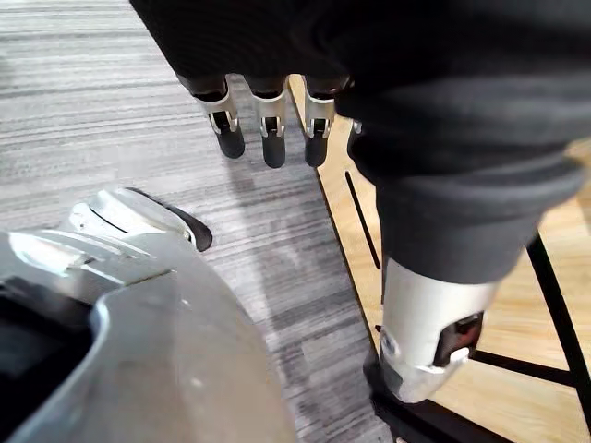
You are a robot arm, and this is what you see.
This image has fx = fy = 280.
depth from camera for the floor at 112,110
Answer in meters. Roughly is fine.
~0.58 meters
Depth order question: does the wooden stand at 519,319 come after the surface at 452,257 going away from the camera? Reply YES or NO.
YES
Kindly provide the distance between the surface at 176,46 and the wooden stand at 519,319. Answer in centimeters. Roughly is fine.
~37 centimeters
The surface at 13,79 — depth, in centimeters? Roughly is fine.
~54 centimeters
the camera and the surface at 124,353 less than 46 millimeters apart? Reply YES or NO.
NO
